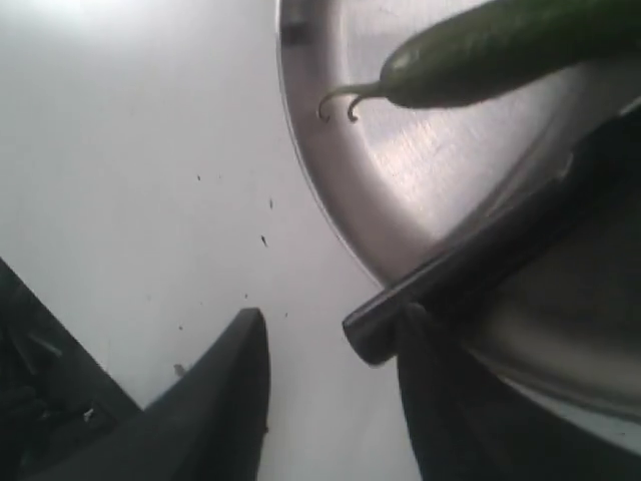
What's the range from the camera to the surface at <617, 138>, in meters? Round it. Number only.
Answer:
0.15
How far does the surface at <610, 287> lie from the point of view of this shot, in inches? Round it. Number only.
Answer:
6
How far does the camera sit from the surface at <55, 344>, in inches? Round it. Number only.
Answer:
18
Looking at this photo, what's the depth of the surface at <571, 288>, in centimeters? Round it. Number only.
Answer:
17
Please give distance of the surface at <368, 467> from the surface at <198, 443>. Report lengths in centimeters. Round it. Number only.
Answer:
20
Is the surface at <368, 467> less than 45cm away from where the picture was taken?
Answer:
Yep.
